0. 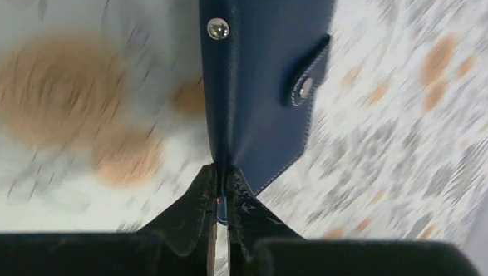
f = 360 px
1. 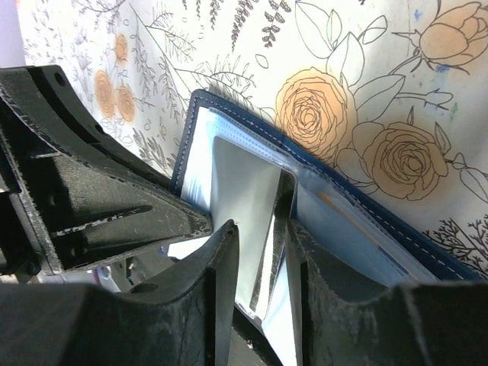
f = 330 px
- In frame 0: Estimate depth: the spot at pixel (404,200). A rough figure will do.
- Approximately 40 centimetres.
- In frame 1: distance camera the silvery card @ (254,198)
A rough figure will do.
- It's about 16 centimetres away.
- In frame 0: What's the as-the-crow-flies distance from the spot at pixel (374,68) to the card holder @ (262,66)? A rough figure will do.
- Best guess: 13 centimetres.
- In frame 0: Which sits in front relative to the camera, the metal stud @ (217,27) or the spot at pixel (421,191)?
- That's the metal stud @ (217,27).
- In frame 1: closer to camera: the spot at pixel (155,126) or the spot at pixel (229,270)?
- Should be the spot at pixel (229,270).
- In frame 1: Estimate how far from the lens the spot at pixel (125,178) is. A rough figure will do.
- The camera is 17 centimetres from the spot at pixel (125,178).
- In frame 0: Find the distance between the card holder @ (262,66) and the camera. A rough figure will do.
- Somewhere near 13 centimetres.
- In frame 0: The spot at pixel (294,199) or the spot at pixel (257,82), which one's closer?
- The spot at pixel (257,82) sits closer.
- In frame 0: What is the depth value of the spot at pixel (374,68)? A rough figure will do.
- 23 centimetres from the camera.
